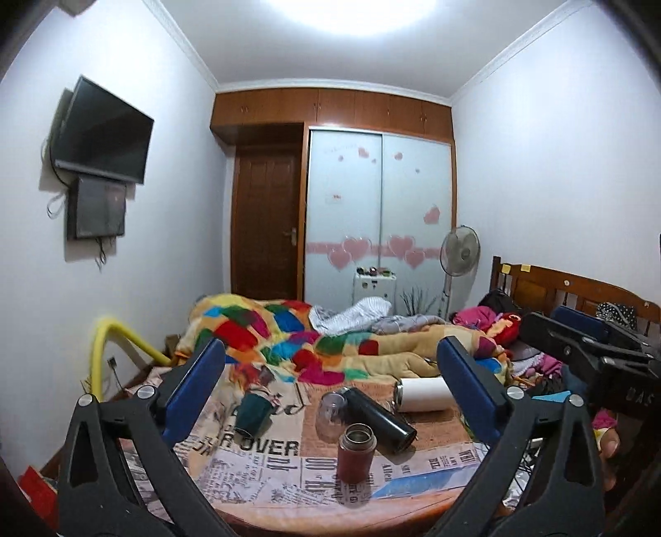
| pixel [266, 189] observed depth | 9.6 feet |
| camera-to-pixel [324, 257] distance | 7.9 feet |
| pixel [290, 472] distance from viewpoint | 1.1 feet |
| range to pixel [258, 273] | 10.0 feet |
